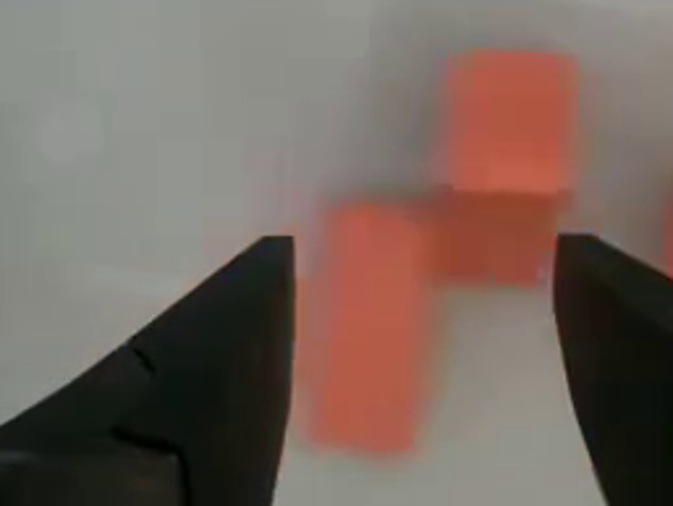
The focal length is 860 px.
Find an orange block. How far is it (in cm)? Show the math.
Pixel: (373, 363)
Opposite edges: (360, 450), (381, 204)
Apparent size = √((381 - 360)² + (450 - 204)²) = 247 px
Real size ≈ 6.3 cm
Depth = focal length · real size / apparent size = 860 · 6.3 / 247 = 21.9 cm
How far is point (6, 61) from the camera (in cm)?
23.5
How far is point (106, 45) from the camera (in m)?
0.229
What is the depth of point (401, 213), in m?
0.207
